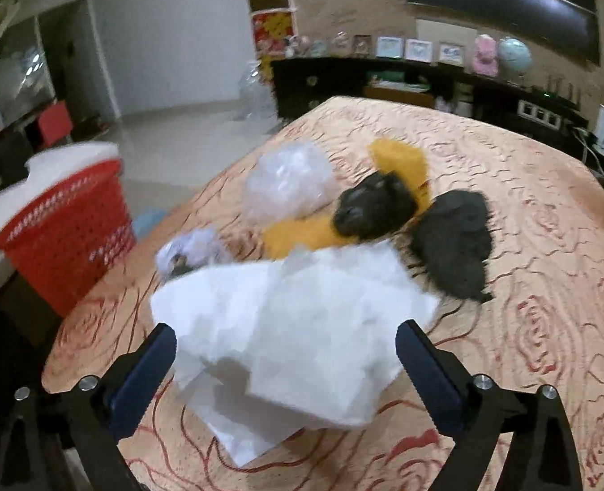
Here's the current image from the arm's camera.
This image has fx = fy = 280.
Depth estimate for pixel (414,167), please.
Looks like 192 mm.
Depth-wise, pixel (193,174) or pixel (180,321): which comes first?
Pixel (180,321) is in front.
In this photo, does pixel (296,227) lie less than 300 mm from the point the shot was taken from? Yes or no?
Yes.
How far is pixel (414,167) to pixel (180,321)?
Best guess: 190 mm.
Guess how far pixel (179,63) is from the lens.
Roughly 1986 mm.
